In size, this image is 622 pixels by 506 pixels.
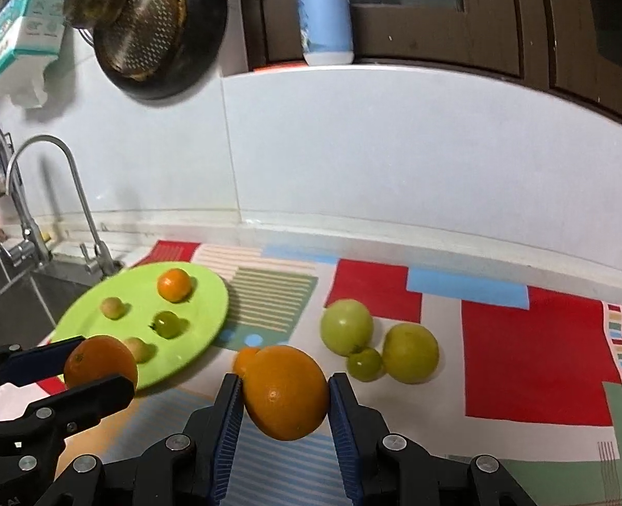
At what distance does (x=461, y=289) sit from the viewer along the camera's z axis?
13.50 inches

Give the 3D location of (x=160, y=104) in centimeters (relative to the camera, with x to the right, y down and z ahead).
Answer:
(-20.6, -21.9, 38.3)

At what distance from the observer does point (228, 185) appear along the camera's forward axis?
1.388ft

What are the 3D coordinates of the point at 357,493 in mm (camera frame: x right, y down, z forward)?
(13, 56, 60)

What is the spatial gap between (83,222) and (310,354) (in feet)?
1.86

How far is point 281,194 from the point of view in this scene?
408 millimetres

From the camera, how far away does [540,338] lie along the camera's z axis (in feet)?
0.88

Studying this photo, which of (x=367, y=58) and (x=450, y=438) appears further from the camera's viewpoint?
(x=367, y=58)

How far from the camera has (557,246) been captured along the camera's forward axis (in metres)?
0.32

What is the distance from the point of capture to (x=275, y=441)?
0.20 metres

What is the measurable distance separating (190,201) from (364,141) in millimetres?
269

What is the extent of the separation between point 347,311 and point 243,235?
8.70 inches

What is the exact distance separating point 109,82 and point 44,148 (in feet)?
0.92

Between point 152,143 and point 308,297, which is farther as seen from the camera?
point 152,143

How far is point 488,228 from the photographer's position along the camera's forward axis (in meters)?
0.34

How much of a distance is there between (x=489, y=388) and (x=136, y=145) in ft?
1.81

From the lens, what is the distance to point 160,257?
0.44 metres

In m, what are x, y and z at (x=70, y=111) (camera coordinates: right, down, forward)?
(-0.429, -0.283, 0.423)

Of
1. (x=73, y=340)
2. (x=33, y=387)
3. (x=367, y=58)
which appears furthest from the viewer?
(x=367, y=58)

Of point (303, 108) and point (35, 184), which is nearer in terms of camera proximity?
point (303, 108)

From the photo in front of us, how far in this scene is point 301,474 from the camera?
17.9cm

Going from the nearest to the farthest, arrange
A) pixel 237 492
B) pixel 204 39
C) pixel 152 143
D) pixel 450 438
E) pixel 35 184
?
pixel 237 492 → pixel 450 438 → pixel 204 39 → pixel 152 143 → pixel 35 184

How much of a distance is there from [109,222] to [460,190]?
0.58 meters
